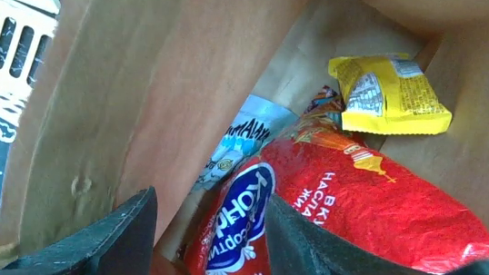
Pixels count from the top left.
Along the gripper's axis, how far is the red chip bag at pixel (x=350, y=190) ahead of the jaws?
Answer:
21 mm more.
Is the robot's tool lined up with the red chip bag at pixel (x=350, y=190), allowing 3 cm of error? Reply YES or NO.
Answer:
NO
